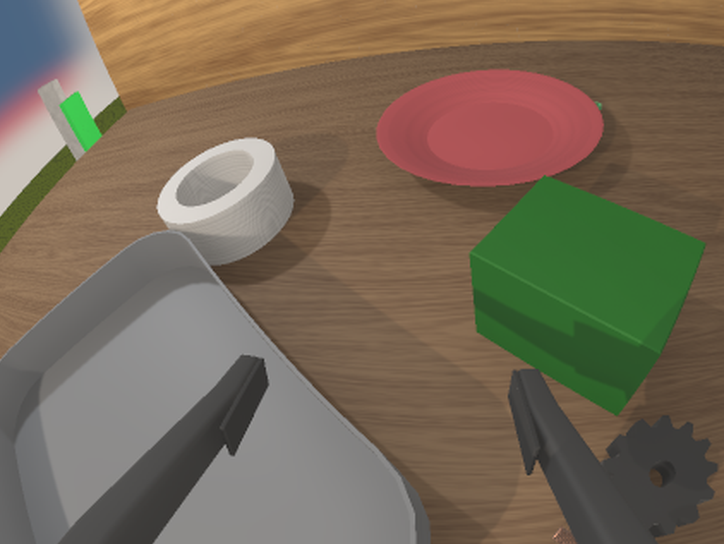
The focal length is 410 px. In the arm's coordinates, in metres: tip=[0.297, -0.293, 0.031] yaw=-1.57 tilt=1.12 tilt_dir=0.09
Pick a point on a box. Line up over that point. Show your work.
Box: at (582, 289)
Where the gripper would land if lowered straight down: (424, 451)
Gap right in the picture ≈ 0.075 m
Gap up in the picture ≈ 0.044 m
Picture right, in the arm's axes = (cos(yaw), sin(yaw)) = (cos(-1.57), sin(-1.57)) = (0.001, -1.000)
Picture up, in the arm's axes = (-sin(yaw), cos(yaw)) = (1.000, 0.001)
Move = gap right × picture right + gap up × picture up = 0.075 × (0.001, -1.000) + 0.044 × (1.000, 0.001) = (0.044, -0.075) m
Target = tip + move = (0.297, -0.293) + (0.044, -0.075) = (0.341, -0.368) m
Length of the move = √(0.044² + (-0.075)²) = 0.087 m
Already lined up (within 0.02 m)? 0.087 ≥ 0.02, so no
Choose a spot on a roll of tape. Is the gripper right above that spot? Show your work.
Roll of tape: at (235, 213)
Where the gripper would land if lowered straight down: (424, 451)
Gap right in the picture ≈ -0.139 m
Gap up in the picture ≈ 0.152 m
Picture right, in the arm's axes = (cos(yaw), sin(yaw)) = (cos(-1.57), sin(-1.57)) = (0.001, -1.000)
Picture up, in the arm's axes = (-sin(yaw), cos(yaw)) = (1.000, 0.001)
Move = gap right × picture right + gap up × picture up = -0.139 × (0.001, -1.000) + 0.152 × (1.000, 0.001) = (0.152, 0.139) m
Target = tip + move = (0.297, -0.293) + (0.152, 0.139) = (0.449, -0.154) m
Length of the move = √(0.152² + 0.139²) = 0.206 m
Lined up (within 0.02 m)? 0.206 ≥ 0.02, so no
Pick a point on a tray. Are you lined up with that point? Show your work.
Tray: at (251, 510)
Where the gripper would land if lowered straight down: (424, 451)
Gap right in the picture ≈ -0.088 m
Gap up in the picture ≈ -0.041 m
Picture right, in the arm's axes = (cos(yaw), sin(yaw)) = (cos(-1.57), sin(-1.57)) = (0.001, -1.000)
Picture up, in the arm's axes = (-sin(yaw), cos(yaw)) = (1.000, 0.001)
Move = gap right × picture right + gap up × picture up = -0.088 × (0.001, -1.000) + (-0.041) × (1.000, 0.001) = (-0.041, 0.088) m
Target = tip + move = (0.297, -0.293) + (-0.041, 0.088) = (0.256, -0.205) m
Length of the move = √((-0.041)² + 0.088²) = 0.097 m
Lined up (within 0.02 m)? 0.097 ≥ 0.02, so no
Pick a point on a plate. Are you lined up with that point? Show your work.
Plate: at (489, 127)
Where the gripper would land if lowered straight down: (424, 451)
Gap right in the picture ≈ 0.058 m
Gap up in the picture ≈ 0.286 m
Picture right, in the arm's axes = (cos(yaw), sin(yaw)) = (cos(-1.57), sin(-1.57)) = (0.001, -1.000)
Picture up, in the arm's axes = (-sin(yaw), cos(yaw)) = (1.000, 0.001)
Move = gap right × picture right + gap up × picture up = 0.058 × (0.001, -1.000) + 0.286 × (1.000, 0.001) = (0.286, -0.058) m
Target = tip + move = (0.297, -0.293) + (0.286, -0.058) = (0.583, -0.351) m
Length of the move = √(0.286² + (-0.058)²) = 0.292 m
Lined up (within 0.02 m)? 0.292 ≥ 0.02, so no
